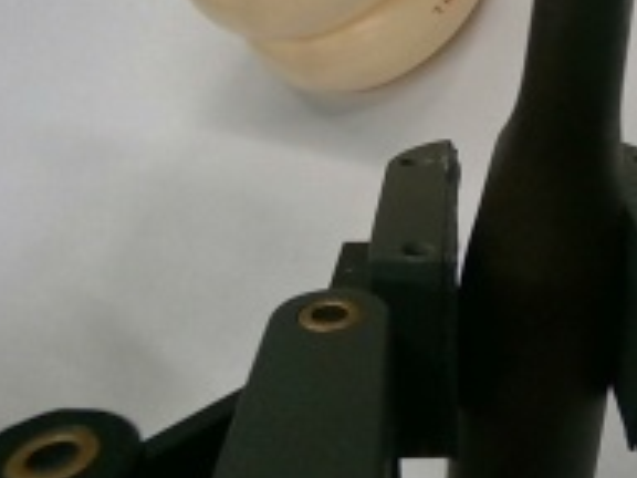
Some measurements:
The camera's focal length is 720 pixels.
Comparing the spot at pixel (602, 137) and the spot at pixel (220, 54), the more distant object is the spot at pixel (220, 54).
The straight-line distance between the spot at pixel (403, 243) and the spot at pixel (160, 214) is 0.23 meters.
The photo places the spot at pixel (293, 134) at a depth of 0.28 meters.
